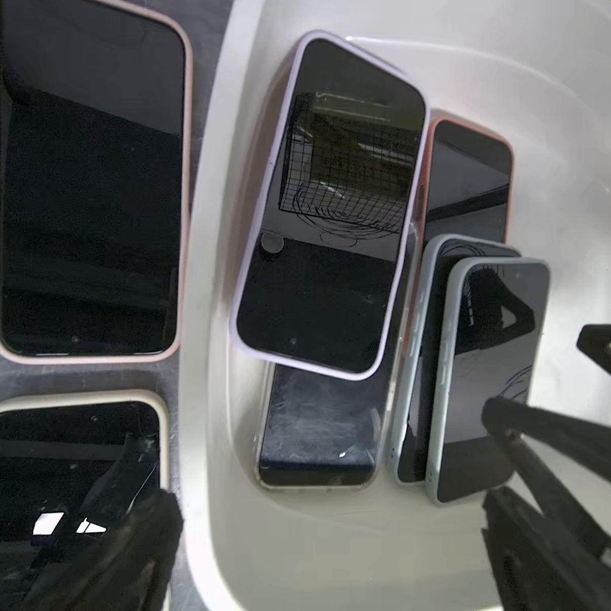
Query: Looking at this wrist-camera photo, should the end effector go up or down to be pointed right at the phone @ (321, 266)?
Result: The gripper should go up.
Query: Which direction and how far sideways to align the fingertips with the phone @ (321, 266)?
Result: Estimate: 0.4 cm to the left.
Query: Teleop check — nudging the hand 20 cm forward, would it still be short of the phone @ (321, 266)?
Result: no
